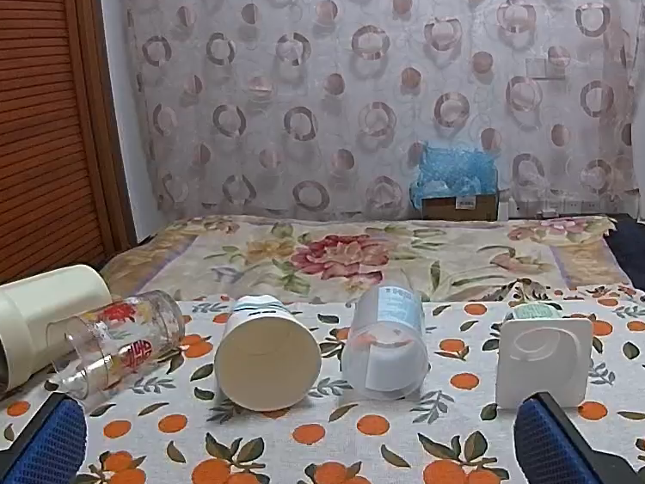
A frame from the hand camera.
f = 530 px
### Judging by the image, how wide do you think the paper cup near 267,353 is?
roughly 69 mm

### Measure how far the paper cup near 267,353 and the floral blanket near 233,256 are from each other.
roughly 1086 mm

